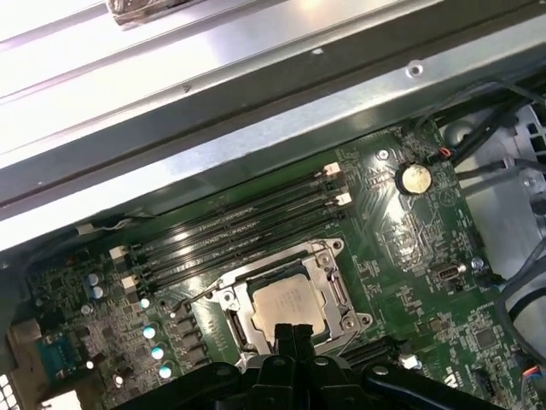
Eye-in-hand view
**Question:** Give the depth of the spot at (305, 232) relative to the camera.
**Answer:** about 0.234 m

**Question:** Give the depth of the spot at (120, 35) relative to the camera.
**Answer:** about 0.255 m

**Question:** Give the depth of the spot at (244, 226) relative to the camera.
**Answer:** about 0.233 m

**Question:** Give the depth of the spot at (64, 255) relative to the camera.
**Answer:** about 0.230 m

